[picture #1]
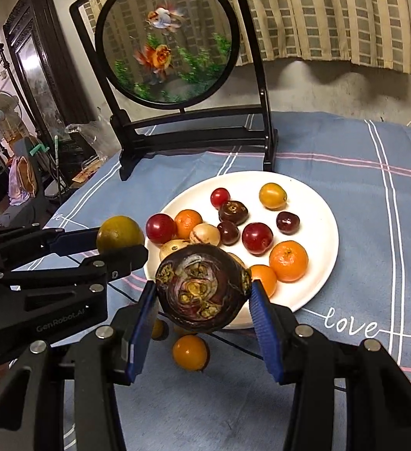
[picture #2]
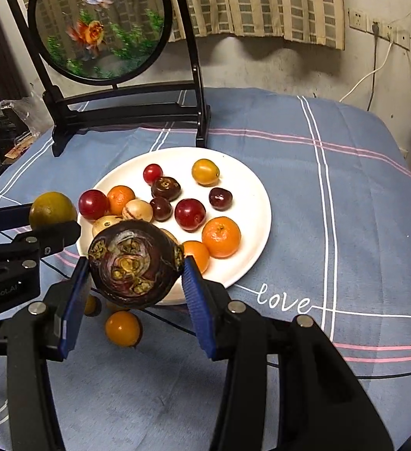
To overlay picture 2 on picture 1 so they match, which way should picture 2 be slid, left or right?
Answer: right
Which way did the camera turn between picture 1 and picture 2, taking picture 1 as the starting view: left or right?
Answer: right
